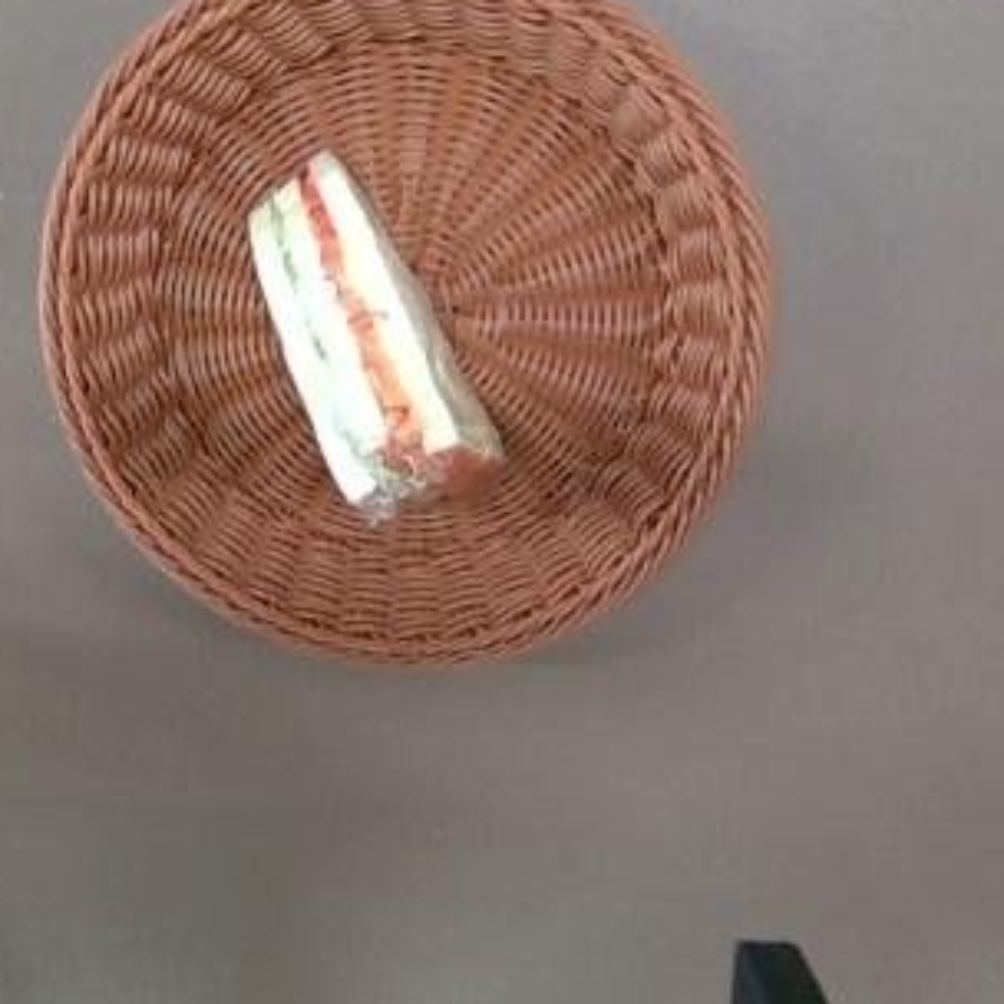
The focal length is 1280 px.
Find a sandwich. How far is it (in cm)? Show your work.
Position in the image: (361, 345)
Endpoints: (290, 374), (424, 301)
Size in pixels = √((424 - 290)² + (374 - 301)²) = 153 px
True size ≈ 5.7 cm
Distance from the camera = focal length · true size / size in pixels = 1280 · 5.7 / 153 = 47.7 cm
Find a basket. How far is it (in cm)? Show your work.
Position in the image: (615, 236)
Endpoints: (41, 277), (767, 314)
Size in pixels = √((767 - 41)² + (314 - 277)²) = 727 px
True size ≈ 29.1 cm
Distance from the camera = focal length · true size / size in pixels = 1280 · 29.1 / 727 = 51.2 cm
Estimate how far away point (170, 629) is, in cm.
61.6
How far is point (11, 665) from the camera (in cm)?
62.5
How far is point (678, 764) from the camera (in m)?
0.63
